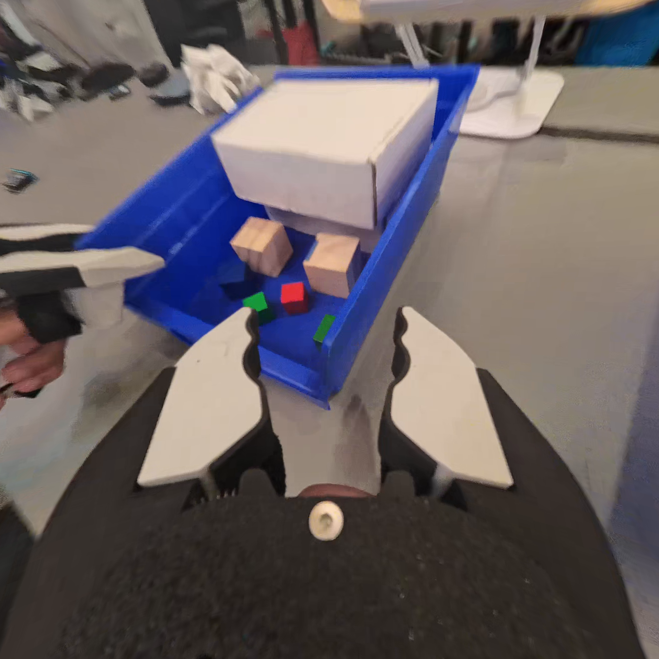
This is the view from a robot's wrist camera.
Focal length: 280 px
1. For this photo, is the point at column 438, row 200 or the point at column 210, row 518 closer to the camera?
point at column 210, row 518
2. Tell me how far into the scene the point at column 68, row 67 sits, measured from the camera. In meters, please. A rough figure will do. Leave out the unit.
0.85
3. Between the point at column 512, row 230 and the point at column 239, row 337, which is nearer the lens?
point at column 239, row 337
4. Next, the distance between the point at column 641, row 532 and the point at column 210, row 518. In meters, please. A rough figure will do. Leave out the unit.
0.23
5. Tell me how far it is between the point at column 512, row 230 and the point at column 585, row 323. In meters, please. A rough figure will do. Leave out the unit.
0.11
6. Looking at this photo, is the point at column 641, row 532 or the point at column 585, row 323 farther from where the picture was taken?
point at column 585, row 323
